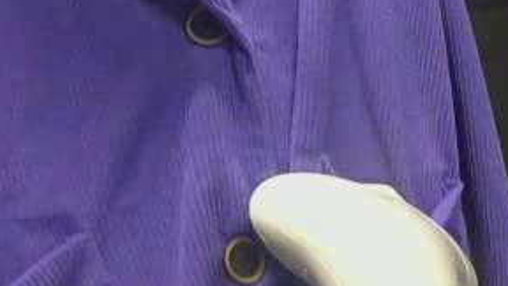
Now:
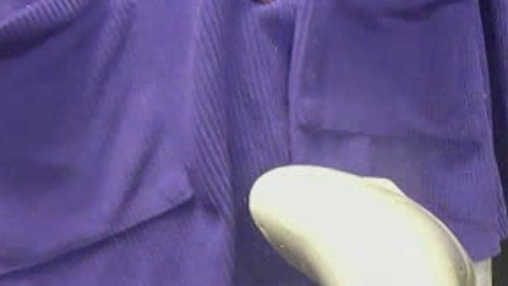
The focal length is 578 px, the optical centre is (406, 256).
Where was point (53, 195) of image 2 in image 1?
out of view
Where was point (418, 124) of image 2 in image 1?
out of view
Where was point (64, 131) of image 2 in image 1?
out of view
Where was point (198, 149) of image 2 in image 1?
out of view
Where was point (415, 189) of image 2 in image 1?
out of view
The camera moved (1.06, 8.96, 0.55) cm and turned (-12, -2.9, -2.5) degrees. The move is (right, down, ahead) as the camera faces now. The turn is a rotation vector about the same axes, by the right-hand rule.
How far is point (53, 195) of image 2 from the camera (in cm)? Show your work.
In image 1: out of view, so can't triangulate
Depth ≈ 22.2 cm
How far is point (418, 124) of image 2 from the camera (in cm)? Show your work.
In image 1: out of view, so can't triangulate
Depth ≈ 29.0 cm
